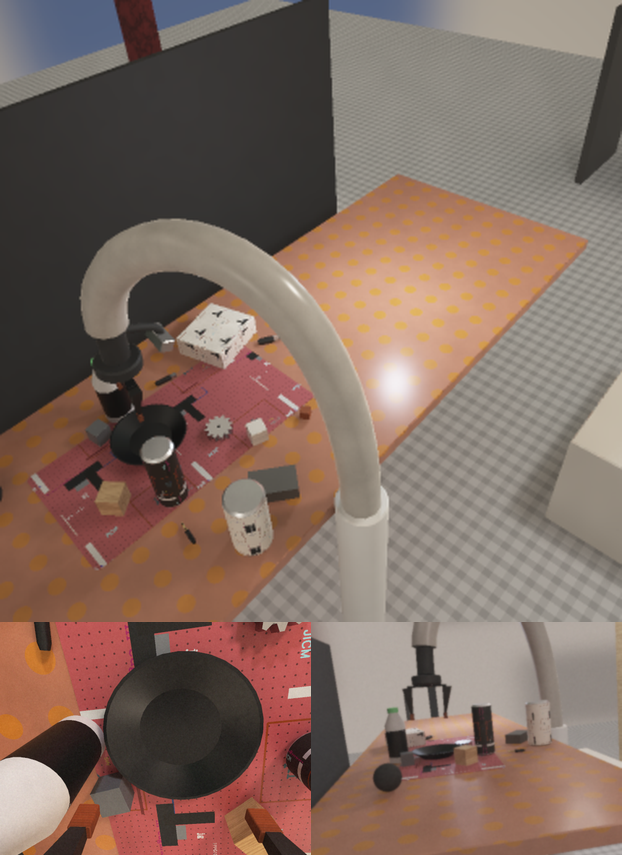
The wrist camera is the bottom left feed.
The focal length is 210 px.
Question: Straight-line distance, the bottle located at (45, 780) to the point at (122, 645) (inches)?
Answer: Approximately 5 in.

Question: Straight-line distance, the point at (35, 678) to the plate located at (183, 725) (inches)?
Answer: Approximately 6 in.

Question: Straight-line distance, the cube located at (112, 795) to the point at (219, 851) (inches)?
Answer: Approximately 7 in.

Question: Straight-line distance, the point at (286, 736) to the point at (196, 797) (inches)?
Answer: Approximately 4 in.

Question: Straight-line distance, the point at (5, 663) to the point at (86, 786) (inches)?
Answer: Approximately 6 in.

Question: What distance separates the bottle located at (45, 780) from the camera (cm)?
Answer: It's 12 cm away.

